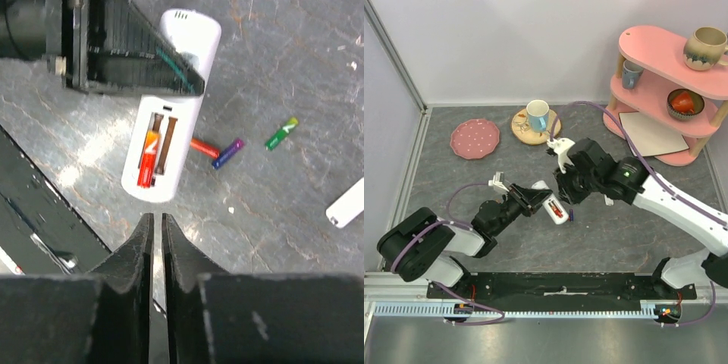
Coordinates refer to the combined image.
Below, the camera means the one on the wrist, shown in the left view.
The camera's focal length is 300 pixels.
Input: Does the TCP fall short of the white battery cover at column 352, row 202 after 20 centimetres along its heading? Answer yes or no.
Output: No.
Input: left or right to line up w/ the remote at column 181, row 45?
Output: Looks like right.
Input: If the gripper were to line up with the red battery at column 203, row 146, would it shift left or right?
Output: Right, as far as I can tell.
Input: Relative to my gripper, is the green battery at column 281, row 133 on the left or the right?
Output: The green battery at column 281, row 133? right.
